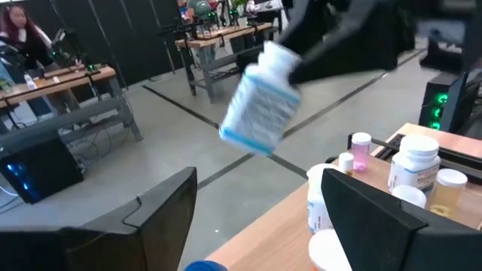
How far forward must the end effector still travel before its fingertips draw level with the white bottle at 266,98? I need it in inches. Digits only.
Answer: 3.8
